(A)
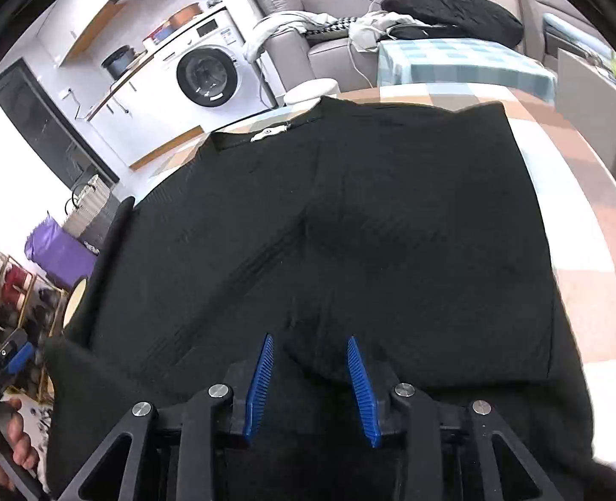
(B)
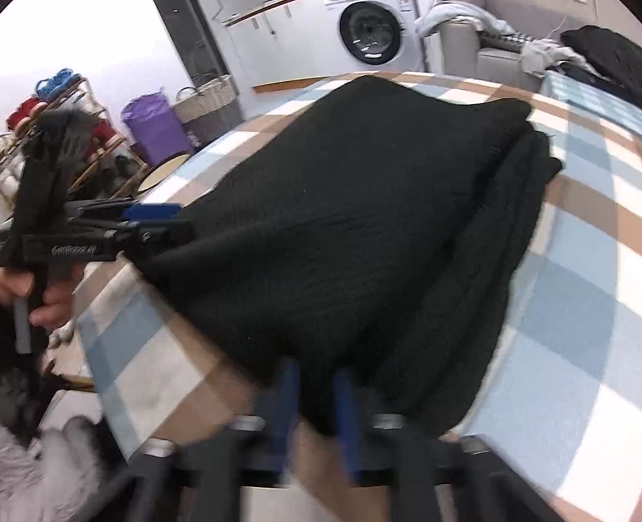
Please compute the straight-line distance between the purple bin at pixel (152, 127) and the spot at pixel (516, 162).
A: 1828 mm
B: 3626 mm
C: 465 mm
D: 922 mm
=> A
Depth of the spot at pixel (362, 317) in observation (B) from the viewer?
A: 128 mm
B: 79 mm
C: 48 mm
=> A
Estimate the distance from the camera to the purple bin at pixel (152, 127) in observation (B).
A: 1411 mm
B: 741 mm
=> A
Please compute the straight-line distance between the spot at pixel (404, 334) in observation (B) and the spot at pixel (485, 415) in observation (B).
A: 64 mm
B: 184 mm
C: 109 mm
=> A
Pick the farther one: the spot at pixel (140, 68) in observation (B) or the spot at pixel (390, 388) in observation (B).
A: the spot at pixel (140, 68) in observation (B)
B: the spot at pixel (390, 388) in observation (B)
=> A
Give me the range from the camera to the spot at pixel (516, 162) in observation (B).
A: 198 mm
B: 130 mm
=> A
